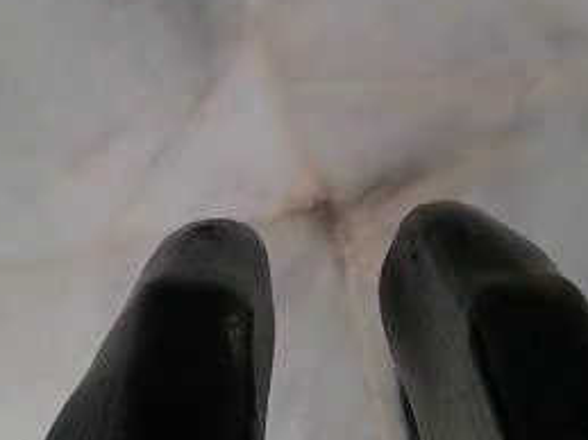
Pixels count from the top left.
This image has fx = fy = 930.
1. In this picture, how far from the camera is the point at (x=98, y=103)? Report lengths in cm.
Its depth is about 66.8cm.
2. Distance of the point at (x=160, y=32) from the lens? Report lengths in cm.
Roughly 67.0cm from the viewpoint.
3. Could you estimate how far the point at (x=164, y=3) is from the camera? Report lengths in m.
The point at (x=164, y=3) sits about 0.672m away.
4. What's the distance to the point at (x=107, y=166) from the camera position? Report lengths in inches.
Close to 26.2in.
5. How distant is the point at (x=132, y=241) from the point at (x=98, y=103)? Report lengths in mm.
105mm
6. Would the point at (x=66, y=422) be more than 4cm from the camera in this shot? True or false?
True.
